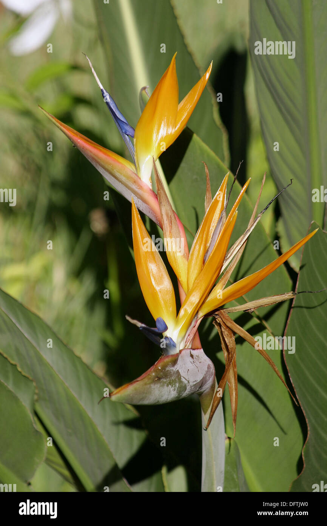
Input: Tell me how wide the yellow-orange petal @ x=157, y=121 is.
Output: 2.6cm
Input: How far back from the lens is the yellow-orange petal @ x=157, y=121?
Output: 42.9cm
